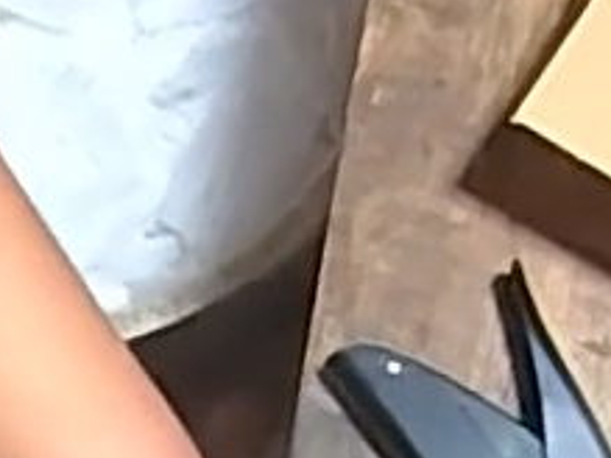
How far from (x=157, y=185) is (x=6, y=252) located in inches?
25.89

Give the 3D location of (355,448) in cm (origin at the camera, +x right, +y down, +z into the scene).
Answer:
(1.7, 7.6, 57.0)

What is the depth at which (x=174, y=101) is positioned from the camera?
1.09 meters

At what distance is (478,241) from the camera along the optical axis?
58.8 cm

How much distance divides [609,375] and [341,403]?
93mm

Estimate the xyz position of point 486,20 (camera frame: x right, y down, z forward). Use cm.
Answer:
(6.7, -7.7, 61.7)

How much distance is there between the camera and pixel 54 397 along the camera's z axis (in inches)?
16.25

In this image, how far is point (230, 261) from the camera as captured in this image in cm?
105.5

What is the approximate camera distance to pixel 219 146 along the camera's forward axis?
3.560 feet

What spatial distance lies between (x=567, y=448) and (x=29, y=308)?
0.685ft

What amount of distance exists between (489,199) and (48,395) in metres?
0.23

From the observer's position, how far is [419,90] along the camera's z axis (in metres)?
0.61

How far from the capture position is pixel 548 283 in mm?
577

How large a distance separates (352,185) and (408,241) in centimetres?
3.0

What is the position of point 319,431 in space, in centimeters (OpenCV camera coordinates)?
(0.5, 7.0, 57.0)

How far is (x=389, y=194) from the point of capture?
0.60m

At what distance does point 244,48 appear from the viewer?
1.11 m

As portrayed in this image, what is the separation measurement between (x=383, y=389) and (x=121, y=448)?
6.18 inches
